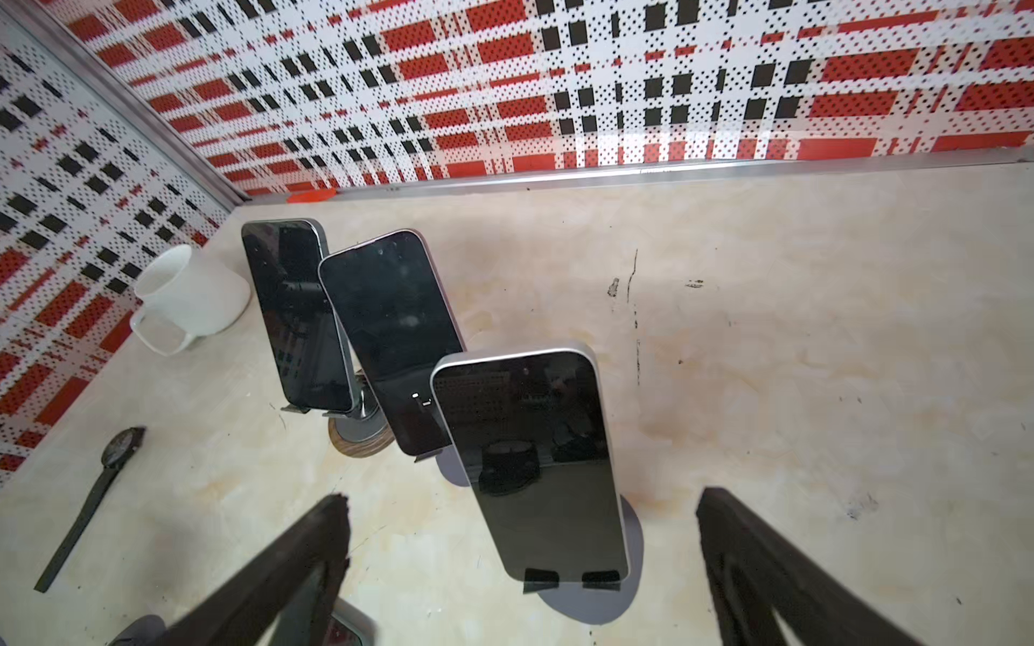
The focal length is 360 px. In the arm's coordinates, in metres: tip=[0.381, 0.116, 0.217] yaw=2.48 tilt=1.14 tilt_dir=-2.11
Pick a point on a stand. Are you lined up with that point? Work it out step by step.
Stand: pixel (598, 604)
Spot straight below the gripper: (585, 576)
Offset right in the image ≈ 0.000 m
Offset up in the image ≈ -0.009 m
Image right, in the arm's axes = (cos(yaw), sin(yaw)) = (cos(2.48), sin(2.48)) = (-0.789, 0.614)
Image up, in the arm's axes = (-sin(yaw), cos(yaw)) = (-0.614, -0.789)
Move = offset right × image right + offset up × image up = 0.000 × (-0.789, 0.614) + (-0.009) × (-0.614, -0.789) = (0.006, 0.007) m
New position = tip + move = (0.381, 0.116) + (0.006, 0.007) = (0.387, 0.123) m
Length of the move = √(0.006² + 0.007²) = 0.009 m
Lined up (within 0.02 m)? 0.009 < 0.02, so yes
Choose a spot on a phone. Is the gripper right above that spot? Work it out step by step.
Phone: pixel (518, 400)
Spot straight below the gripper: (585, 576)
Offset right in the image ≈ -0.011 m
Offset up in the image ≈ 0.050 m
Image right, in the arm's axes = (cos(yaw), sin(yaw)) = (cos(2.48), sin(2.48)) = (-0.789, 0.614)
Image up, in the arm's axes = (-sin(yaw), cos(yaw)) = (-0.614, -0.789)
Move = offset right × image right + offset up × image up = -0.011 × (-0.789, 0.614) + 0.050 × (-0.614, -0.789) = (-0.022, -0.046) m
New position = tip + move = (0.381, 0.116) + (-0.022, -0.046) = (0.359, 0.070) m
Length of the move = √((-0.022)² + (-0.046)²) = 0.051 m
Lined up (within 0.02 m)? 0.051 ≥ 0.02, so no
